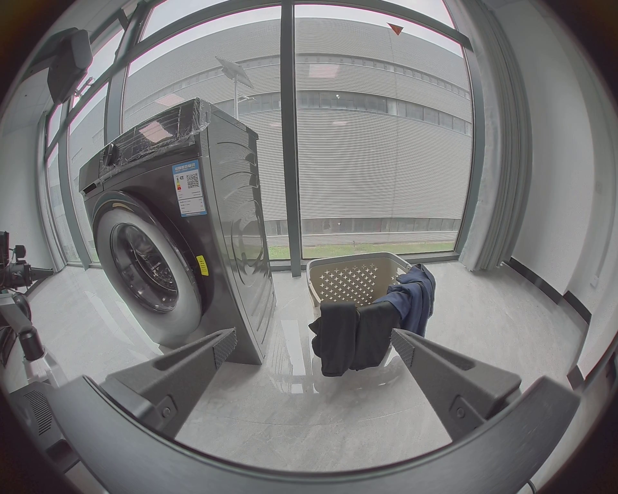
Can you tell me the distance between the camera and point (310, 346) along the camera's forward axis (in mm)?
647

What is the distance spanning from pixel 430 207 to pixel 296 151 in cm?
107.2

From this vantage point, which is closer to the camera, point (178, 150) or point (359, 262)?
point (178, 150)

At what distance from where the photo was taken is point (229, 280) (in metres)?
0.38

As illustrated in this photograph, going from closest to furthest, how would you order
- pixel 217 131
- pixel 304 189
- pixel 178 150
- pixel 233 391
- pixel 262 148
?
pixel 178 150, pixel 217 131, pixel 233 391, pixel 262 148, pixel 304 189

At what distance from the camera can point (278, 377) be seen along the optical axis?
1.712ft

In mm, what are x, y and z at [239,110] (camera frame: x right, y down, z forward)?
(-413, -809, 779)

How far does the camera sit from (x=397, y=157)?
3.158 ft

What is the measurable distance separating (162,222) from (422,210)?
1.46m

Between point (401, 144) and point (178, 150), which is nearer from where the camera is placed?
point (178, 150)

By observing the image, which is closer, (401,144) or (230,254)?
(230,254)

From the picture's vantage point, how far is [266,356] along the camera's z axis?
60.4cm

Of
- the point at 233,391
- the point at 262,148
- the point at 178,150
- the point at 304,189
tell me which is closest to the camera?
the point at 178,150

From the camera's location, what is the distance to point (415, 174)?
1.01m

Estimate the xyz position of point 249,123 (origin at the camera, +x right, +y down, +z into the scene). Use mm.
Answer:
(-352, -725, 815)

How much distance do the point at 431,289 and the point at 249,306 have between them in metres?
0.58

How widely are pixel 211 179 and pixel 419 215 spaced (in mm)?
1350

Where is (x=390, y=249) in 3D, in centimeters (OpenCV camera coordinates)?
(64.0, 1.7, 125.3)

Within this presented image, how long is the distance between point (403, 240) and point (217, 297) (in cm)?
130.1

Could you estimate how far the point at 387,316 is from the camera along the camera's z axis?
43.2 centimetres

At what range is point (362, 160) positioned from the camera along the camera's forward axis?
0.98 metres

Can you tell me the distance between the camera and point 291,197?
0.91 meters

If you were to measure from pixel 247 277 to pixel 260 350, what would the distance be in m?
0.30
